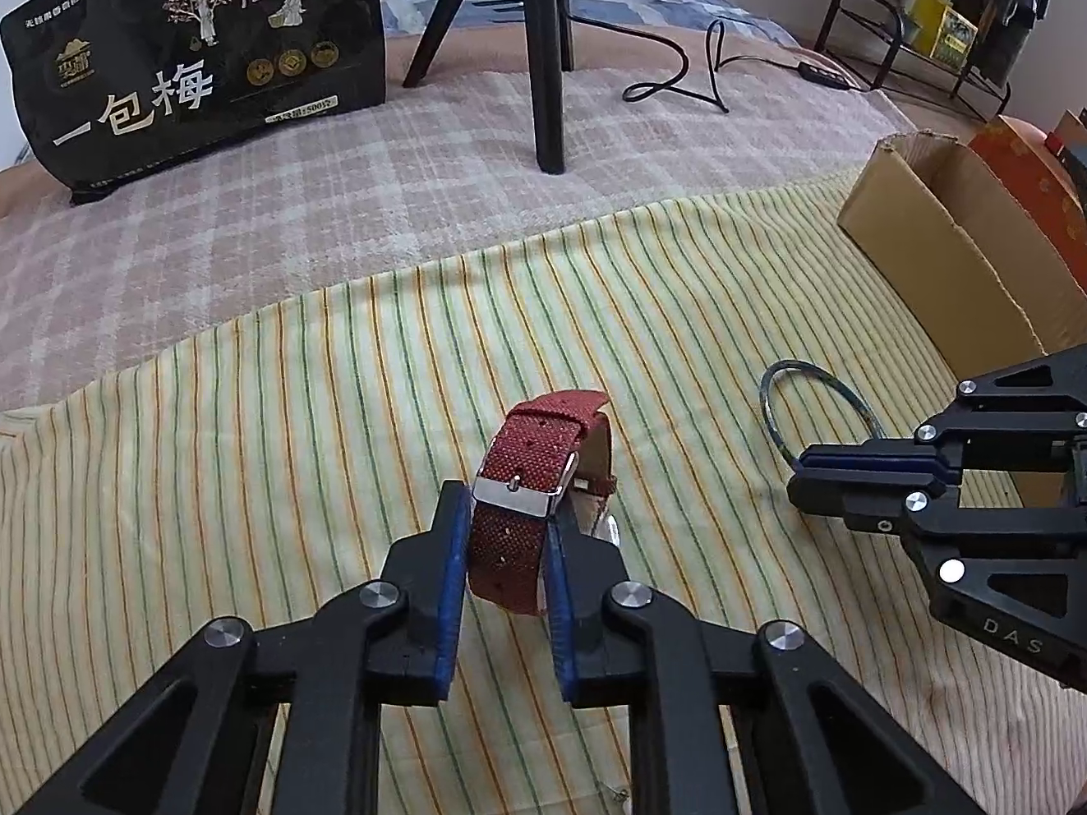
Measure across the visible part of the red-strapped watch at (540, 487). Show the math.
Actual span ~ 5.8 cm
Edges: (477, 596), (596, 391)
Span in pixels = sqrt((596 - 477)**2 + (596 - 391)**2) = 237 px
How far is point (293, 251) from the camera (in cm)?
20.7
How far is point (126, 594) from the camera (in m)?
0.123
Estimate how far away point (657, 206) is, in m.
0.226
